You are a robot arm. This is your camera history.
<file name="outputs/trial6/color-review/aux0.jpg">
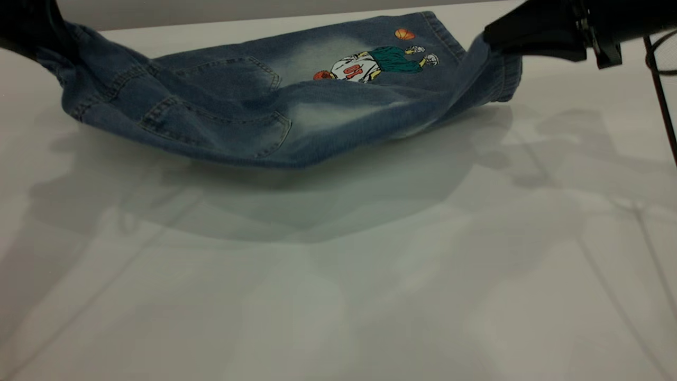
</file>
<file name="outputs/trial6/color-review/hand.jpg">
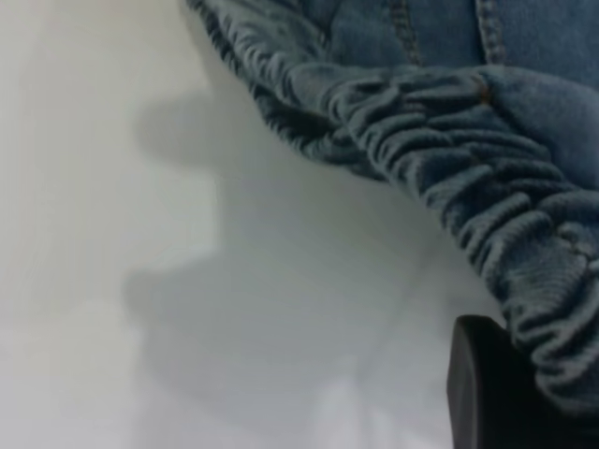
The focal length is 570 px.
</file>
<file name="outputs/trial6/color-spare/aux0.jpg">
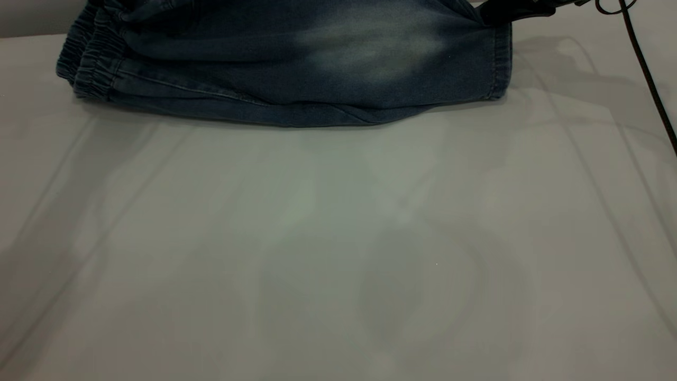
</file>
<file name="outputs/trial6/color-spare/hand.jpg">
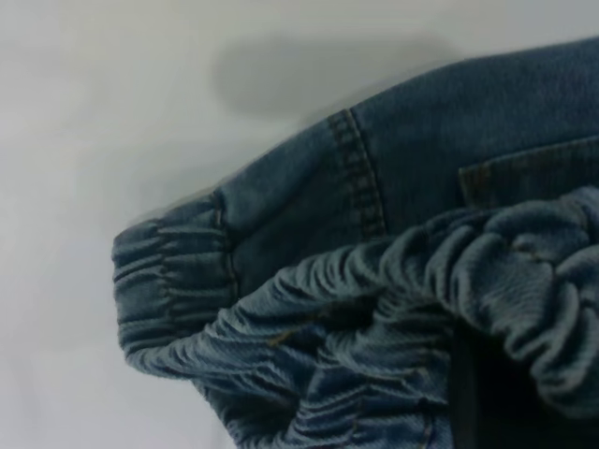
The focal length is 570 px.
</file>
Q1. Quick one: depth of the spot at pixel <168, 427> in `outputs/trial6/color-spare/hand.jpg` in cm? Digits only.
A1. 23.7

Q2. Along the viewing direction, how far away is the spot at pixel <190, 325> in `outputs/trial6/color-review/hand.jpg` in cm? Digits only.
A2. 25.9

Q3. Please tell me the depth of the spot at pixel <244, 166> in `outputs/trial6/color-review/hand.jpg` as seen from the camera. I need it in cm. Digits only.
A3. 25.6

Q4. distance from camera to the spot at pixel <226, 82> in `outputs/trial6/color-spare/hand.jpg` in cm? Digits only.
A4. 22.1

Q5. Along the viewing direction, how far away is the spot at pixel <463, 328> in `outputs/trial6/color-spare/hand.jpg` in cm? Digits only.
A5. 12.3

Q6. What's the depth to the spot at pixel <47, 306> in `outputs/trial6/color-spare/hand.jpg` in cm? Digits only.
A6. 22.9

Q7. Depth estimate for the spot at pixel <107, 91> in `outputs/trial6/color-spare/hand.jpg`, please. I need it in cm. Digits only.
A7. 22.0

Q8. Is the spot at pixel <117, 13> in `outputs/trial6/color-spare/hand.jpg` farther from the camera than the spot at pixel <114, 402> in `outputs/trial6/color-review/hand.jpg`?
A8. Nope.

